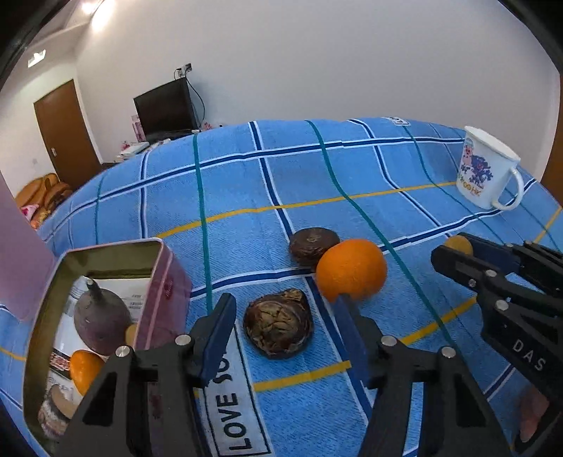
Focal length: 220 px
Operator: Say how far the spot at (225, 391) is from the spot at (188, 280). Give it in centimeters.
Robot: 9.1
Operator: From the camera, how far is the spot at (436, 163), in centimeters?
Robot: 25.9
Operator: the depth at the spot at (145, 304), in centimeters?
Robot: 10.0
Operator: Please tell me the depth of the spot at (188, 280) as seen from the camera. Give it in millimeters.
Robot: 159
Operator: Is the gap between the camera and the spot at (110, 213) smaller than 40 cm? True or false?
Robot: True
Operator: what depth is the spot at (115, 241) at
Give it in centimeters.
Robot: 20.2
